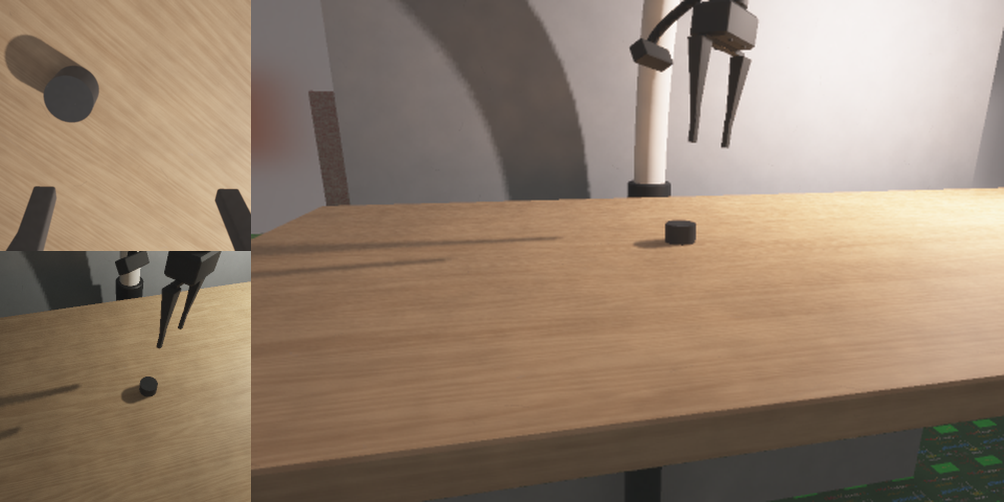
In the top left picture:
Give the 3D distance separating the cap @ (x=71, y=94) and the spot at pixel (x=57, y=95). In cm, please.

1.1 centimetres

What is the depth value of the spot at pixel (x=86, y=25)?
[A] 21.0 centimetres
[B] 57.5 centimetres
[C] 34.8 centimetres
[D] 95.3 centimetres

A

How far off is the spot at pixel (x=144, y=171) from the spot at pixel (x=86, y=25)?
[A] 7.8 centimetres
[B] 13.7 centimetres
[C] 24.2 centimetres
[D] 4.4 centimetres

B

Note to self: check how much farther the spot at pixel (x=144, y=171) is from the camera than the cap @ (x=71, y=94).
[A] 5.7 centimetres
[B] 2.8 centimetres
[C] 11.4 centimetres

A

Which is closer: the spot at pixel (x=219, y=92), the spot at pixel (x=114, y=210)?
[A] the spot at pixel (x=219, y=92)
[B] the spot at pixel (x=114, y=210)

A

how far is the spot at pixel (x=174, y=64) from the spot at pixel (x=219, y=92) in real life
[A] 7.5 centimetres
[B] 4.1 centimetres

B

